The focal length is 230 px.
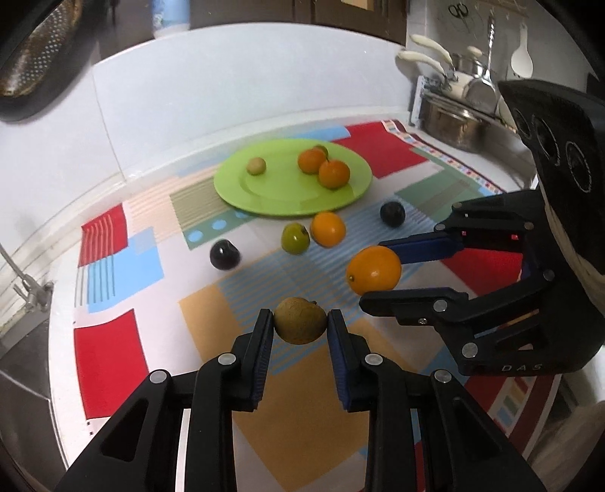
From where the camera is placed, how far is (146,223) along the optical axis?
264 millimetres

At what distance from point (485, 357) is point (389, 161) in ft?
1.25

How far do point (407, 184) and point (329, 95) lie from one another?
0.25m

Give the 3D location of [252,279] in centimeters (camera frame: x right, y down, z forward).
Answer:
(-4.3, 2.1, 20.6)

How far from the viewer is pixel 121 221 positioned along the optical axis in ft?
0.87

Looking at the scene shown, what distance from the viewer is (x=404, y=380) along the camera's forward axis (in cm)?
6.4

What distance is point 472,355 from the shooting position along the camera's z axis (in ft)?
0.22

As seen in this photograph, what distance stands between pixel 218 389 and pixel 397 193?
316mm

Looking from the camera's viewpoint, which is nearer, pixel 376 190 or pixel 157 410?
pixel 157 410

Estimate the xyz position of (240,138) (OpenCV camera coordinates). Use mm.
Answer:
(-99, -197, 344)

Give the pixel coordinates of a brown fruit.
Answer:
(300, 320)

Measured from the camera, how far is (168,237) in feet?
0.80

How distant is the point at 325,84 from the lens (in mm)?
365

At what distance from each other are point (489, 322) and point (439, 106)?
1.976 ft

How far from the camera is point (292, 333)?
11.3 centimetres

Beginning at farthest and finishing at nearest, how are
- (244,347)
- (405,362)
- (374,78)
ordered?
(374,78) > (405,362) > (244,347)

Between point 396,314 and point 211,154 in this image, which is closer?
point 396,314

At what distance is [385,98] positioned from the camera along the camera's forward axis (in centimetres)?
46.7
